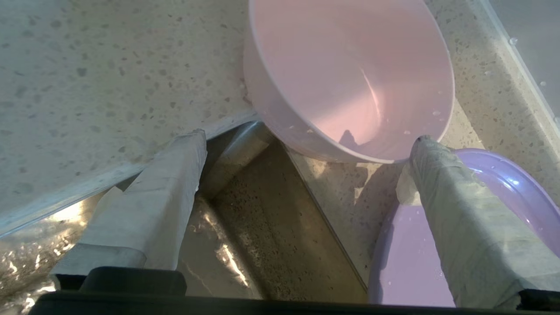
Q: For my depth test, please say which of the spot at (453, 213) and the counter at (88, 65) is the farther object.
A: the counter at (88, 65)
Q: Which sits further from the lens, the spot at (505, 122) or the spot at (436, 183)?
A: the spot at (505, 122)
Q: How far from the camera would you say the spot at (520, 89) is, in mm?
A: 214 millimeters
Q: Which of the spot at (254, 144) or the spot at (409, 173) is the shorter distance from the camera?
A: the spot at (409, 173)
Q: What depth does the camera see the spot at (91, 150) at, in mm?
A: 131 millimeters
